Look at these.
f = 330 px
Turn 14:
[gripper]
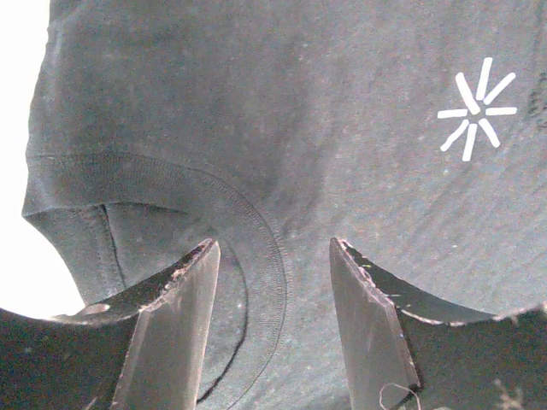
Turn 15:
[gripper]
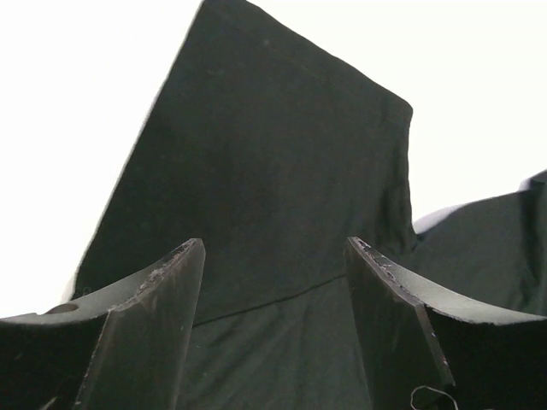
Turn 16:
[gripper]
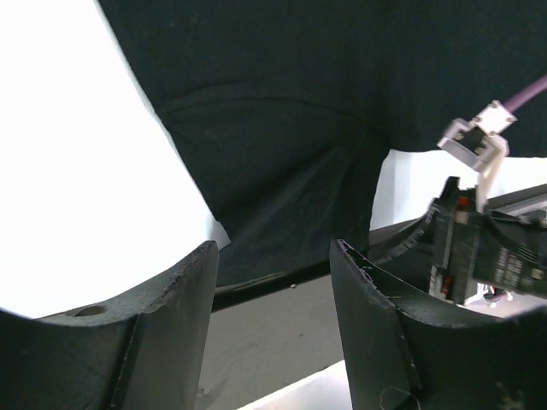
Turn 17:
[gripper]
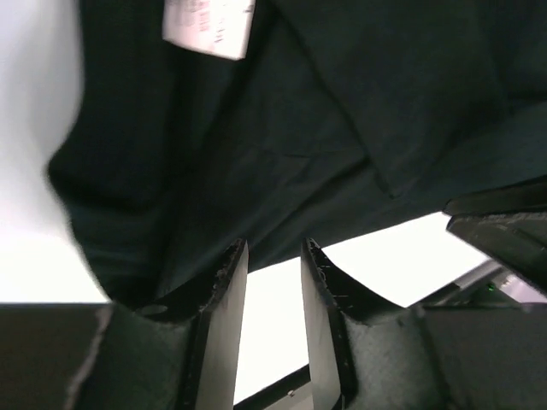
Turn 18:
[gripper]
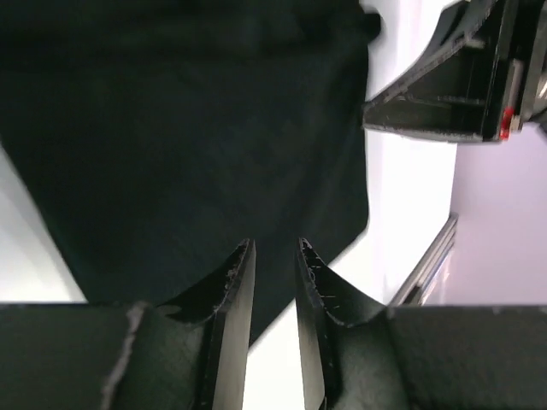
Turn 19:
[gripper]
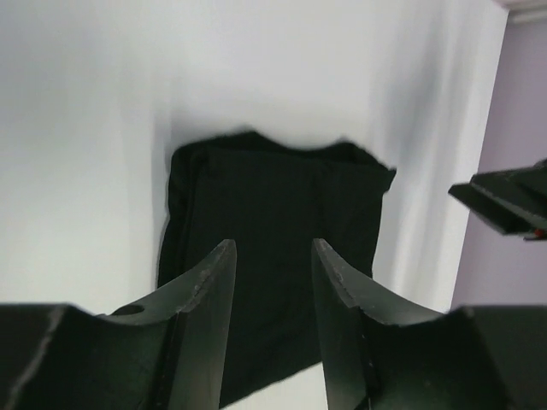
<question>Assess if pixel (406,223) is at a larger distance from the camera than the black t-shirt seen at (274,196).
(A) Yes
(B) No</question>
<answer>A</answer>
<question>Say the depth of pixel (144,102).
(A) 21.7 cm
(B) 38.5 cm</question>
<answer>A</answer>
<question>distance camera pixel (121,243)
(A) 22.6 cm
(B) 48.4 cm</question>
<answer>A</answer>
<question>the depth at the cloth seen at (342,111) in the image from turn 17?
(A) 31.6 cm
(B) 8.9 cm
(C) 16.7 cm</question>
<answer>C</answer>
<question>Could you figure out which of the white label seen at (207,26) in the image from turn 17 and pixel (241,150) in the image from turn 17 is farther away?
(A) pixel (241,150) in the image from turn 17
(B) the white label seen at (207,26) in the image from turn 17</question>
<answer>A</answer>
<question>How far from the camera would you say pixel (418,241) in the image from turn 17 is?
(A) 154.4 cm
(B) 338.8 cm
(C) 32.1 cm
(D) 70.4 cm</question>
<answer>C</answer>
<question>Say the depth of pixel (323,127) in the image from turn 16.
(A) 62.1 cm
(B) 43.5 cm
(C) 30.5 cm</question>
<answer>C</answer>
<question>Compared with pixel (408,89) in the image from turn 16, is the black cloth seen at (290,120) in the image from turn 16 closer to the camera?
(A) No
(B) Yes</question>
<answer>B</answer>
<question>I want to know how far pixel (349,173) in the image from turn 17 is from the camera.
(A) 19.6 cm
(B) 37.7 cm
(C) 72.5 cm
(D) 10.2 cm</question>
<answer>A</answer>
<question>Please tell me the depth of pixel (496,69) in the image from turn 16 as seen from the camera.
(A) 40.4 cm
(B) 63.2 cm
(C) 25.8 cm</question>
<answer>A</answer>
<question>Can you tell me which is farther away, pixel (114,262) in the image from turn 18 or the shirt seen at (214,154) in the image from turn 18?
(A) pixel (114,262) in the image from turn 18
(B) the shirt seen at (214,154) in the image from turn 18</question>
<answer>B</answer>
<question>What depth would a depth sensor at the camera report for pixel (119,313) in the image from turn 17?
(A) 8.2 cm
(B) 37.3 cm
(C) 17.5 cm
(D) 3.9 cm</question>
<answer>D</answer>
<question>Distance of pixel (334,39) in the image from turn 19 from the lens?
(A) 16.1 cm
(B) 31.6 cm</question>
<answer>B</answer>
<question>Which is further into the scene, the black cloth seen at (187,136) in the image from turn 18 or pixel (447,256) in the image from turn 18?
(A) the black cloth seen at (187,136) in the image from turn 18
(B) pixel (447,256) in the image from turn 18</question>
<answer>B</answer>
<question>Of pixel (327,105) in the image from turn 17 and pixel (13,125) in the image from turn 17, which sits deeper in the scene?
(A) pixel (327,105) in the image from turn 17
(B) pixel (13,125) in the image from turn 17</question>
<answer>A</answer>
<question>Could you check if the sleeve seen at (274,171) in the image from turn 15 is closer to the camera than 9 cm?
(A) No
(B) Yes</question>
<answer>A</answer>
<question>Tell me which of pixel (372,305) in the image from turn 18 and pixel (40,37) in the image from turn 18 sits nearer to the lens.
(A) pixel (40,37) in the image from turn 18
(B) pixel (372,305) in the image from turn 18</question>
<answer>B</answer>
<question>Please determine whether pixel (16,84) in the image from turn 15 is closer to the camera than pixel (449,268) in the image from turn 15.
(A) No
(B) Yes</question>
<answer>B</answer>
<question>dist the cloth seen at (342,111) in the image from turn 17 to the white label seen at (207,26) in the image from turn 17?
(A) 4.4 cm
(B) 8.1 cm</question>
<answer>B</answer>
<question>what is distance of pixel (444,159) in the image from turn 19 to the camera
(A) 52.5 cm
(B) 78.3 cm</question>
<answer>A</answer>
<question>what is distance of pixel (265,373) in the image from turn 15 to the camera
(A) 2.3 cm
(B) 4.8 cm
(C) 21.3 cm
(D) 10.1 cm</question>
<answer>C</answer>
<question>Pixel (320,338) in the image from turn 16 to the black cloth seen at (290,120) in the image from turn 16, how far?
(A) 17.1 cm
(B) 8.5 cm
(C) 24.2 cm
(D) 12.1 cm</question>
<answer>C</answer>
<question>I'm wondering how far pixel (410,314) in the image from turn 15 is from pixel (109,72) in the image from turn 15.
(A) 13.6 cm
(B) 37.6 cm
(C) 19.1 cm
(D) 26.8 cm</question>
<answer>C</answer>
